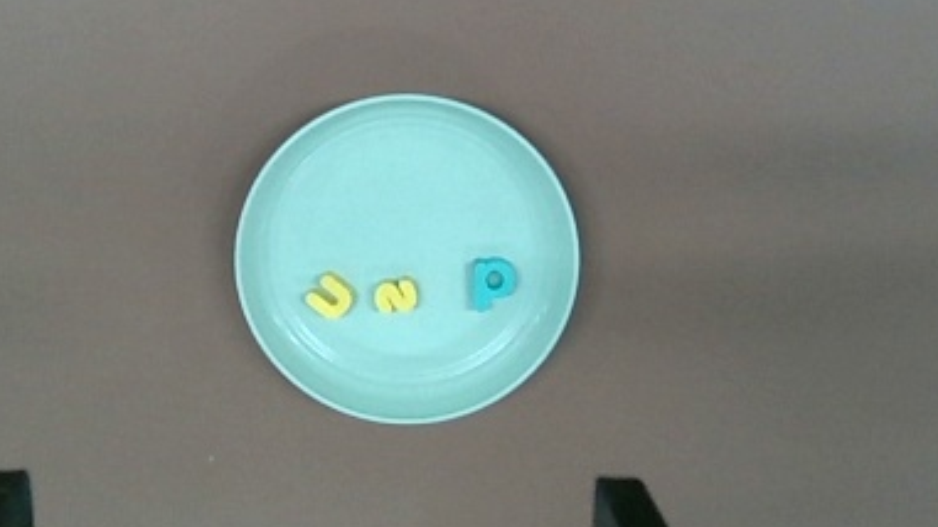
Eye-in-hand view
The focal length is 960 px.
The real-world width of the blue plate near [409, 257] is close to 7.7 in.
In this image, the depth of the blue plate near [409, 257] is roughly 22.5 in.
